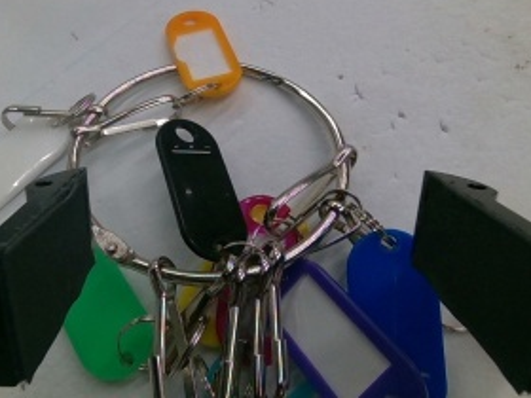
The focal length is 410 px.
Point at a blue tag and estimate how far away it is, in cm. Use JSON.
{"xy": [391, 292], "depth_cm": 10.6}
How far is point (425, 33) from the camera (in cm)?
15.6
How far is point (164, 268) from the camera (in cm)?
11.0
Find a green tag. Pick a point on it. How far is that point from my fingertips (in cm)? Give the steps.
Where the fingertips would meet: at (247, 197), depth ≈ 11.4 cm
Green tag: at (105, 313), depth ≈ 12.0 cm
Forward = object depth - fingertip depth = 12.0 - 11.4 = 0.6 cm
Right of the fingertips ≈ -4.1 cm
Down from the fingertips ≈ 3.4 cm
Total distance = √(forward² + right² + down²) = √(0.6² + (-4.1)² + 3.4²) = 5.4 cm
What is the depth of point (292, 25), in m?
0.164
